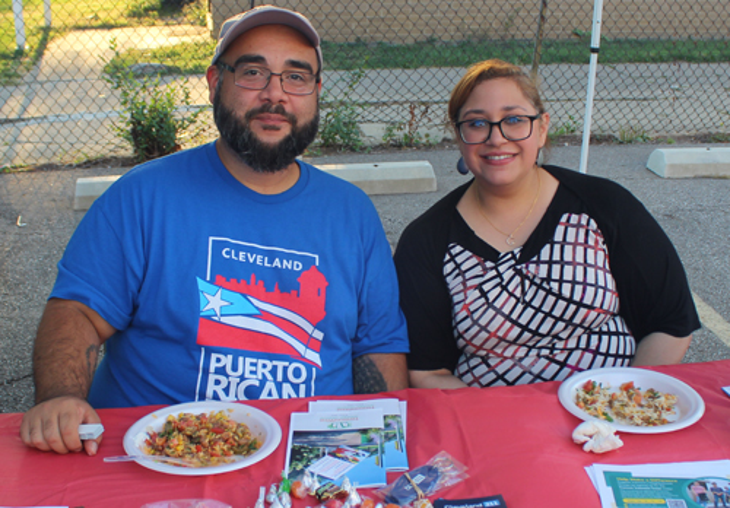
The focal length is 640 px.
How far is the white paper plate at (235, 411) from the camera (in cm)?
148.3
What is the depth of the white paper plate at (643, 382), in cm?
162.9
